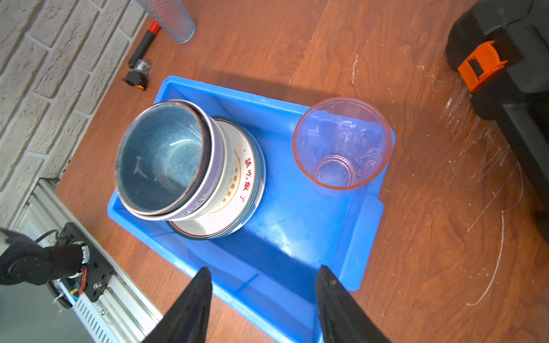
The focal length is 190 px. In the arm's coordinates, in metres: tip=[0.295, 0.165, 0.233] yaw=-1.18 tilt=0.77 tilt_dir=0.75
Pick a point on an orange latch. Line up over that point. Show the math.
Orange latch: pixel (481, 66)
Going straight down, the gripper lands at: (307, 236)
Offset right in the picture ≈ 0.223 m
Offset up in the picture ≈ 0.193 m
Picture right, in the arm's axes = (cos(yaw), sin(yaw)) = (cos(-1.18), sin(-1.18)) = (0.381, -0.925)
Picture up, in the arm's axes = (-sin(yaw), cos(yaw)) = (0.925, 0.381)
Move = offset right × picture right + offset up × picture up = 0.223 × (0.381, -0.925) + 0.193 × (0.925, 0.381) = (0.263, -0.133) m
Target = tip + move = (0.295, 0.165) + (0.263, -0.133) = (0.558, 0.032) m
Length of the move = √(0.263² + (-0.133)²) = 0.295 m
Lined up before moving (within 0.02 m)? 0.295 ≥ 0.02, so no
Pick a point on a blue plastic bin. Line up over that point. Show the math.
Blue plastic bin: pixel (306, 230)
Going straight down, the gripper lands at: (307, 236)
Offset right in the picture ≈ -0.001 m
Offset up in the picture ≈ 0.008 m
Picture right, in the arm's axes = (cos(yaw), sin(yaw)) = (cos(-1.18), sin(-1.18)) = (0.381, -0.925)
Picture up, in the arm's axes = (-sin(yaw), cos(yaw)) = (0.925, 0.381)
Move = offset right × picture right + offset up × picture up = -0.001 × (0.381, -0.925) + 0.008 × (0.925, 0.381) = (0.007, 0.004) m
Target = tip + move = (0.295, 0.165) + (0.007, 0.004) = (0.302, 0.169) m
Length of the move = √(0.007² + 0.004²) = 0.008 m
Lined up before moving (within 0.02 m)? 0.008 < 0.02, so yes
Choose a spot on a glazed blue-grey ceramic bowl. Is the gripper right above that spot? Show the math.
Glazed blue-grey ceramic bowl: pixel (164, 149)
Going straight down, the gripper lands at: (307, 236)
Offset right in the picture ≈ -0.207 m
Offset up in the picture ≈ 0.127 m
Picture right, in the arm's axes = (cos(yaw), sin(yaw)) = (cos(-1.18), sin(-1.18)) = (0.381, -0.925)
Picture up, in the arm's axes = (-sin(yaw), cos(yaw)) = (0.925, 0.381)
Move = offset right × picture right + offset up × picture up = -0.207 × (0.381, -0.925) + 0.127 × (0.925, 0.381) = (0.039, 0.240) m
Target = tip + move = (0.295, 0.165) + (0.039, 0.240) = (0.334, 0.405) m
Length of the move = √(0.039² + 0.240²) = 0.243 m
Lined up (within 0.02 m)? 0.243 ≥ 0.02, so no
